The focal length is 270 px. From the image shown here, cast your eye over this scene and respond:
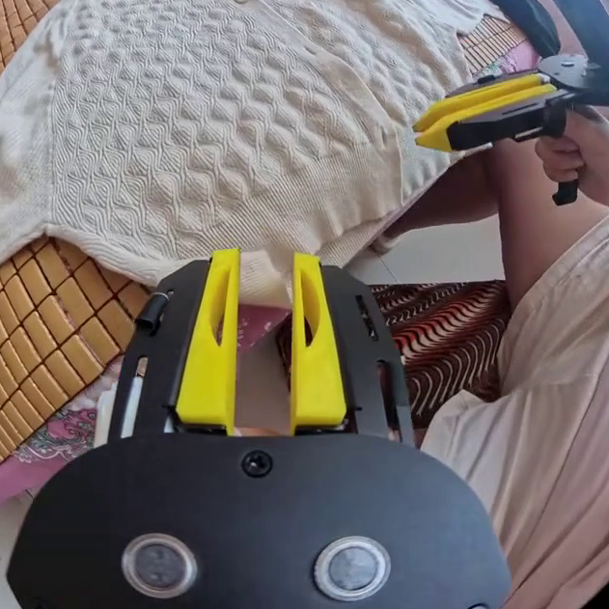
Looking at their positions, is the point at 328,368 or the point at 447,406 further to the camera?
the point at 447,406

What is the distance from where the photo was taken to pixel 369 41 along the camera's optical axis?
0.751 feet

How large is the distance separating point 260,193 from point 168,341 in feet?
0.58

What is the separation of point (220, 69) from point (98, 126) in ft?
0.46

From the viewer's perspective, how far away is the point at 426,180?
11.21 inches

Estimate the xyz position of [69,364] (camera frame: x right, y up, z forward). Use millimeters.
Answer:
(-217, -69, 196)

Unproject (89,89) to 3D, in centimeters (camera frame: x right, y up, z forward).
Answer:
(-22.5, 21.8, 16.4)

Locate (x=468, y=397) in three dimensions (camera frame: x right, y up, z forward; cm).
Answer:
(20.6, -12.3, 30.8)

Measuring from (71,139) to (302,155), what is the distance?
23.6 centimetres

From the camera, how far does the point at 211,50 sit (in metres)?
0.19

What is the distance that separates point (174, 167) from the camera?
198 millimetres

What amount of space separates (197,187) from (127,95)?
5.35 inches

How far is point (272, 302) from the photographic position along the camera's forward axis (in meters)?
0.24

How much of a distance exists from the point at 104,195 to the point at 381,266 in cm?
88.2

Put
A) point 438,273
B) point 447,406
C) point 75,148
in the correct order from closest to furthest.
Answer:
point 75,148 < point 447,406 < point 438,273

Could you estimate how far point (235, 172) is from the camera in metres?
0.21

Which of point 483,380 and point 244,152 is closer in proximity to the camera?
point 244,152

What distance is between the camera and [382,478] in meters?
0.05

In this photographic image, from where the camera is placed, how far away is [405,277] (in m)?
0.97

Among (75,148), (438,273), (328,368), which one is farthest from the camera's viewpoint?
(438,273)

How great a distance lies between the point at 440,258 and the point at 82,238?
3.668ft

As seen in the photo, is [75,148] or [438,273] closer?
[75,148]

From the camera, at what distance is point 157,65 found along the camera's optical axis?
18.0 cm
